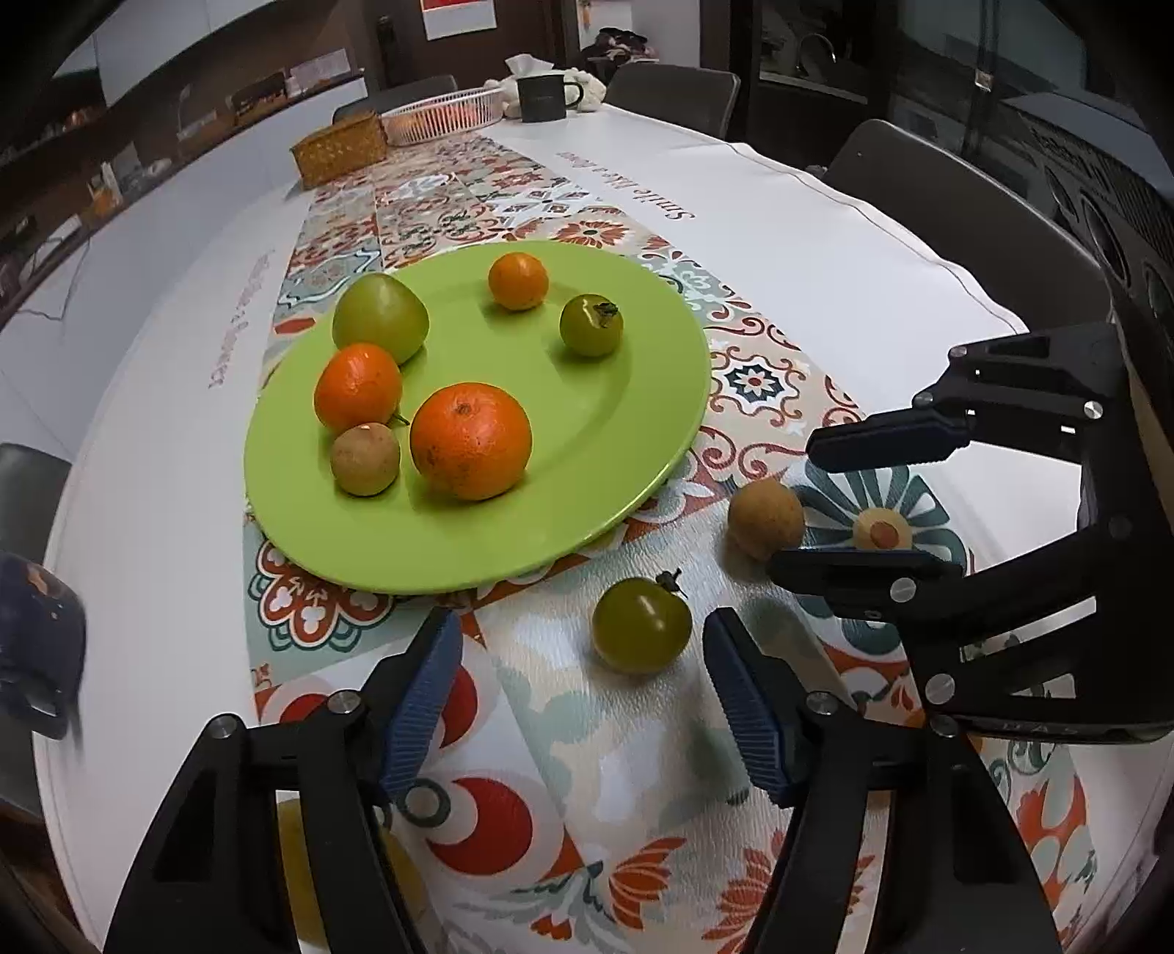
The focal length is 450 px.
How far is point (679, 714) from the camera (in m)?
0.12
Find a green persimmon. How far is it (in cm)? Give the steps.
Position in the image: (641, 624)
Endpoints: (591, 634), (692, 618)
Size in the image = √((692 − 591)² + (634 − 618)²) = 102 px
Real size ≈ 2.9 cm
Distance from the camera = focal length × real size ÷ size in the image = 450 × 2.9 ÷ 102 = 12.8 cm
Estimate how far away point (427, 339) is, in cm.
21.7
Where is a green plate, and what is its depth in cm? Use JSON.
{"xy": [646, 410], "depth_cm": 16.5}
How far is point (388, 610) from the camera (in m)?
0.15
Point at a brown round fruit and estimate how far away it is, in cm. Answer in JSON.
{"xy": [764, 517], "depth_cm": 13.2}
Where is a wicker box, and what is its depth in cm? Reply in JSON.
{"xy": [339, 147], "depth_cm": 50.0}
